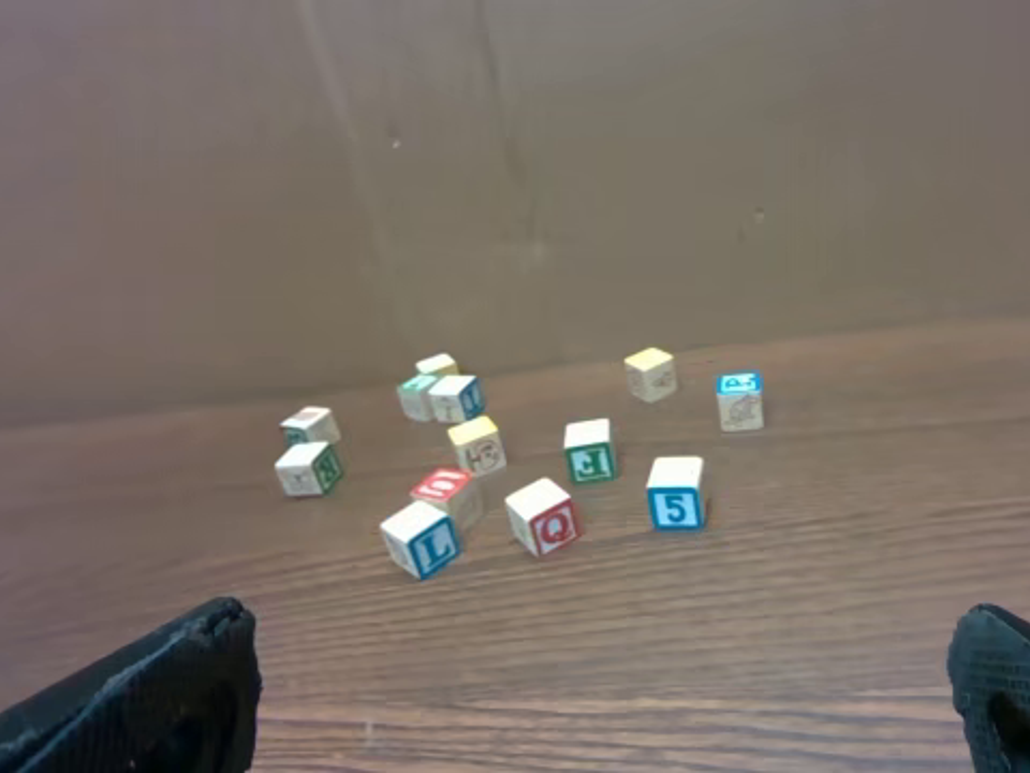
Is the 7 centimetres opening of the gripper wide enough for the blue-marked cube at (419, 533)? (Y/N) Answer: Y
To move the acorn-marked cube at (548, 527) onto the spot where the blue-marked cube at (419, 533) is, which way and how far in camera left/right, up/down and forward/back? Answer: 7.4 centimetres to the left, then 0.4 centimetres down, then 0.1 centimetres back
